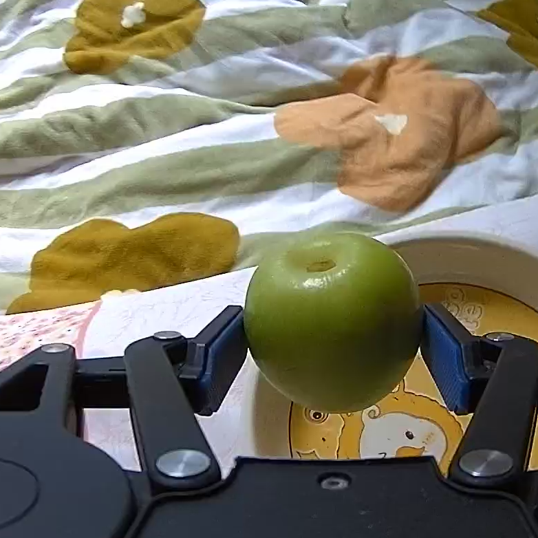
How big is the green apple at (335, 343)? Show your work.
Actual size ≈ 4.9 cm
Opposite edges: (322, 234), (344, 412)
Size in the image = √((344 - 322)² + (412 - 234)²) = 179 px
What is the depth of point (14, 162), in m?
0.622
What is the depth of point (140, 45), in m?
0.743
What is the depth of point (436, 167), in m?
0.608
